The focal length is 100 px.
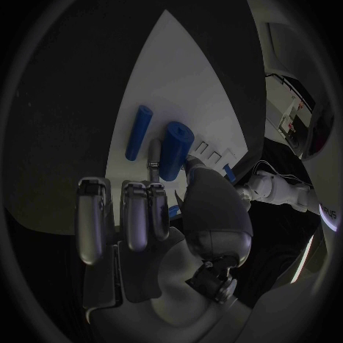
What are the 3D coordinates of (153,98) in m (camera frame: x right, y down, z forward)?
(-0.019, -0.065, 0.097)

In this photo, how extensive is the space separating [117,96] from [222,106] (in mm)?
150

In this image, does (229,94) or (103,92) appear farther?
(229,94)

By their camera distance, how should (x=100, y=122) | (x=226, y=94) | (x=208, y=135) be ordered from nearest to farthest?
1. (x=100, y=122)
2. (x=226, y=94)
3. (x=208, y=135)

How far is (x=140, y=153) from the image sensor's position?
139 millimetres

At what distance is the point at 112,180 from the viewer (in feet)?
0.49

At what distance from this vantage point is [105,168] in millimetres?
133

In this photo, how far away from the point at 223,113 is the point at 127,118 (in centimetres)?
15.3

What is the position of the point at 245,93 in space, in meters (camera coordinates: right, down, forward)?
(0.139, -0.116, 0.132)

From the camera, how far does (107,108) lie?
0.08 m

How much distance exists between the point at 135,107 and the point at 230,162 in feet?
0.99

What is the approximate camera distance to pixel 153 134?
0.13 meters

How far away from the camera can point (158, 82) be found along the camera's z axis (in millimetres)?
87

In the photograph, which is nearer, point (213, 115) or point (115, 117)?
point (115, 117)

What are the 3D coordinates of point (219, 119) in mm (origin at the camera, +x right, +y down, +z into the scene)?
(84, -73, 152)

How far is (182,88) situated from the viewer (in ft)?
0.33

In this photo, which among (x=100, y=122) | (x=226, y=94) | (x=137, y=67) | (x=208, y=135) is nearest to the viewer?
(x=137, y=67)

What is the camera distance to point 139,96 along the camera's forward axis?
0.291 feet

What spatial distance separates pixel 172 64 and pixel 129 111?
0.06m

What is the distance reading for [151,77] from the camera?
8.0 cm

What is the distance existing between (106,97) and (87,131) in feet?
0.14

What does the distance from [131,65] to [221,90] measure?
0.399ft

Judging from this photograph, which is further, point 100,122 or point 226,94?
point 226,94
